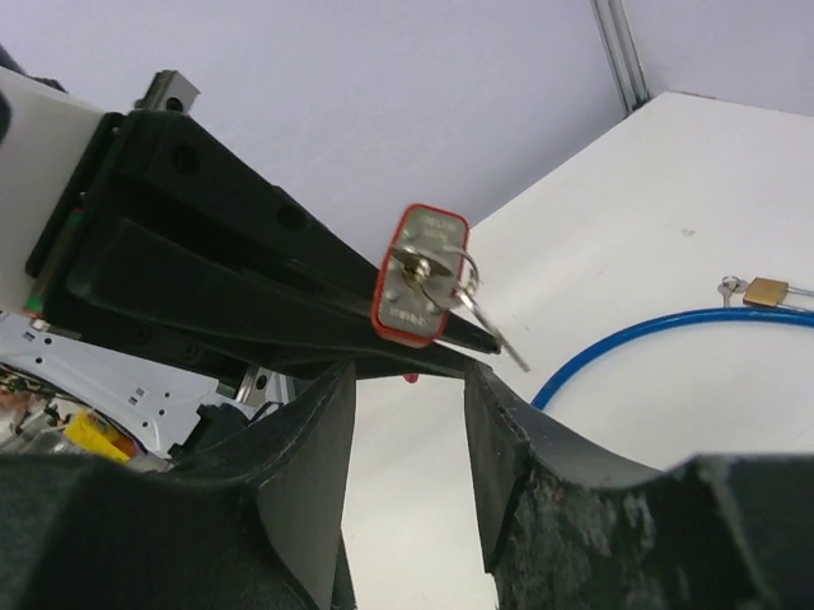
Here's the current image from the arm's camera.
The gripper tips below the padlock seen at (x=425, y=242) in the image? Yes.
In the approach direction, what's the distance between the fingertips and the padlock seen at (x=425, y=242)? Around 10 mm to go.
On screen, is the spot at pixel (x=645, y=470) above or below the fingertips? The spot at pixel (x=645, y=470) appears below the fingertips in the image.
